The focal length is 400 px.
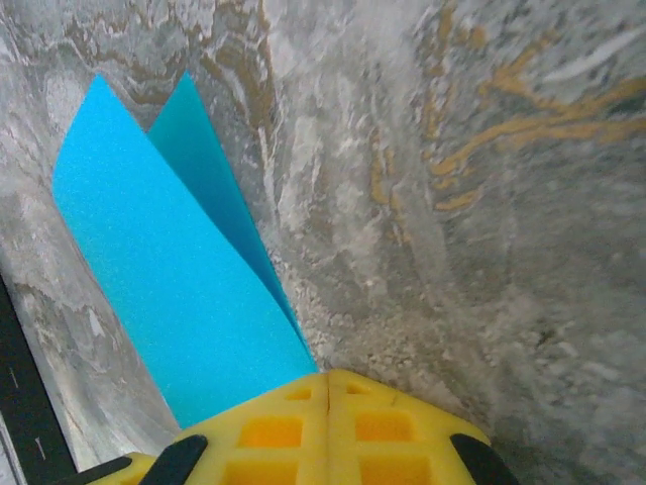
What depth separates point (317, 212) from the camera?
0.279 feet

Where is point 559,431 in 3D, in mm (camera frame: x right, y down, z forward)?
(37, 30, 61)

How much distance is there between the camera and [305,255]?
9.1cm

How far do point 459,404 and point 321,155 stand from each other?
0.055 m

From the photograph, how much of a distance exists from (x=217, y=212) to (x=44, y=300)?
0.285 meters

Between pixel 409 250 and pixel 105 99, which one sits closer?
pixel 409 250

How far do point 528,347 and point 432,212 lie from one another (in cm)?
2.6

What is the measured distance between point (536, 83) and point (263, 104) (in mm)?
56

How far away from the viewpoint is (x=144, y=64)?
0.388 feet

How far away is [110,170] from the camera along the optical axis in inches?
6.00

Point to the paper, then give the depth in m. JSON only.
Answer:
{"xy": [172, 283], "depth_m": 0.141}

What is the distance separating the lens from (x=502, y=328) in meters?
0.063

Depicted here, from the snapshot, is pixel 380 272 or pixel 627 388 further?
pixel 380 272

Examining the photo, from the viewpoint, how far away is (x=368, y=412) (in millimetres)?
71

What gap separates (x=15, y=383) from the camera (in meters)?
0.418

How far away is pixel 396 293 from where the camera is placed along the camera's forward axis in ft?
0.250

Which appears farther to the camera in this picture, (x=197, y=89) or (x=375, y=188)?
(x=197, y=89)

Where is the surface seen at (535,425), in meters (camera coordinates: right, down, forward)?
(0.034, 0.030, 0.064)
